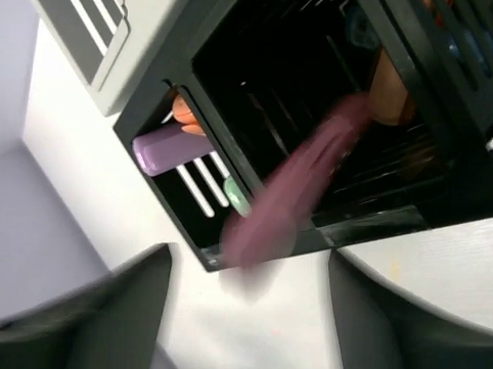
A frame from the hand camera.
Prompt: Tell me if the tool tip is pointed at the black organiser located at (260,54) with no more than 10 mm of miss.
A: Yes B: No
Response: B: No

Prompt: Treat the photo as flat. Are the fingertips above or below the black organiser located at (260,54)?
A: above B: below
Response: B: below

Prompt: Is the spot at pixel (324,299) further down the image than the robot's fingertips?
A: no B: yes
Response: B: yes

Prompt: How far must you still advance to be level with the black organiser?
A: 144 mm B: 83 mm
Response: B: 83 mm

